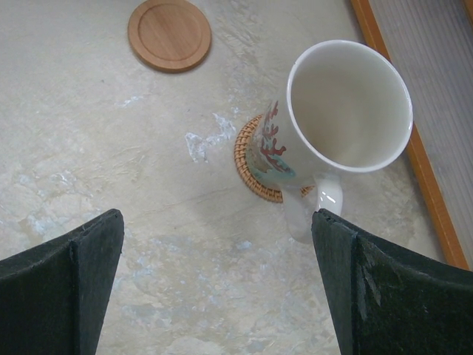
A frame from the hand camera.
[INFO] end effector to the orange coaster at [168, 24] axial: 0.27m
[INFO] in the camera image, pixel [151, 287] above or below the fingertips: below
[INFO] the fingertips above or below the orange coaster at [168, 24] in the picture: below
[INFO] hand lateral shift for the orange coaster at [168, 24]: left 0.06m
